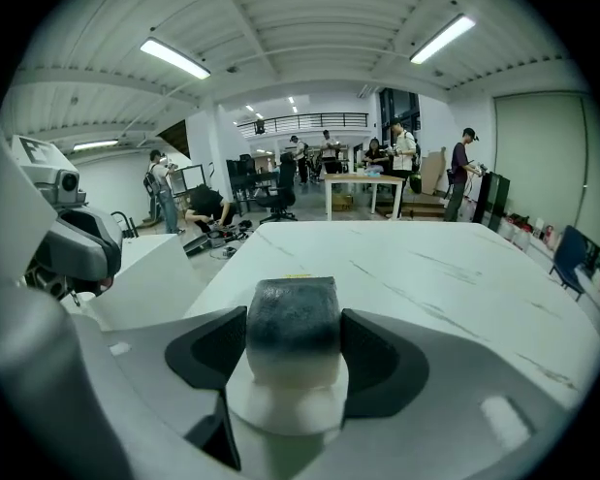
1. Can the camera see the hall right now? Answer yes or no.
Yes
